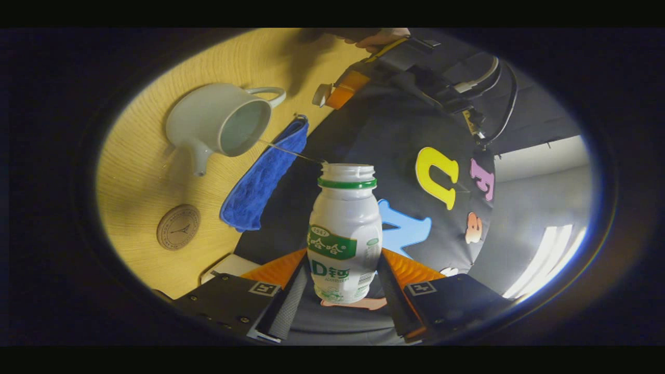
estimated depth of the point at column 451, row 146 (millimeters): 570
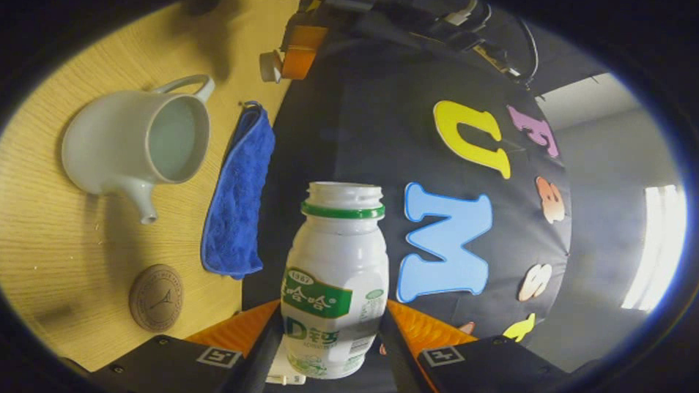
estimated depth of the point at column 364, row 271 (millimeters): 98
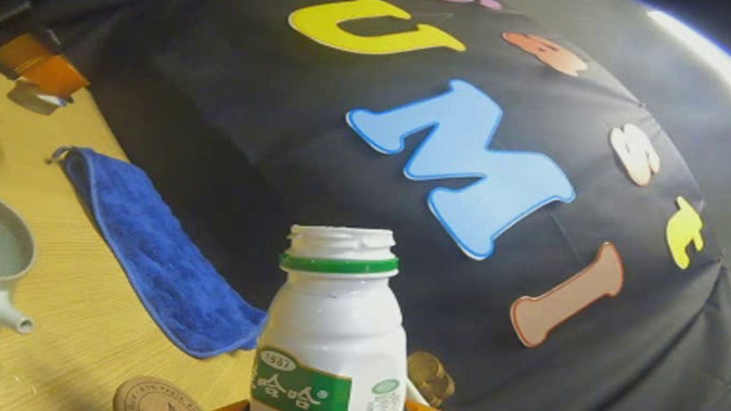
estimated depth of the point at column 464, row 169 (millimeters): 538
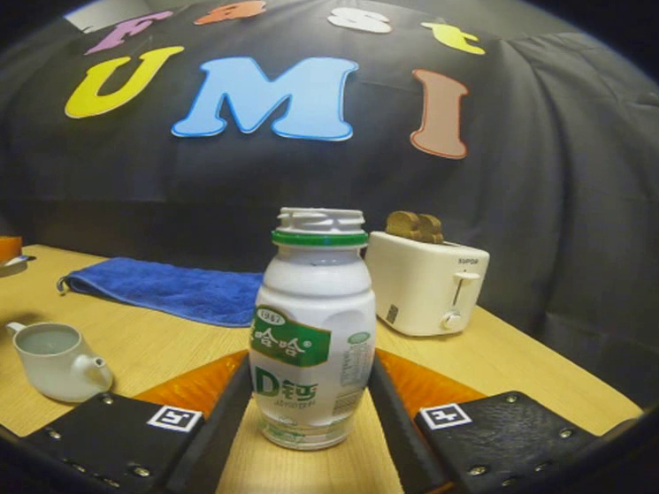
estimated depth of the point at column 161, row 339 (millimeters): 230
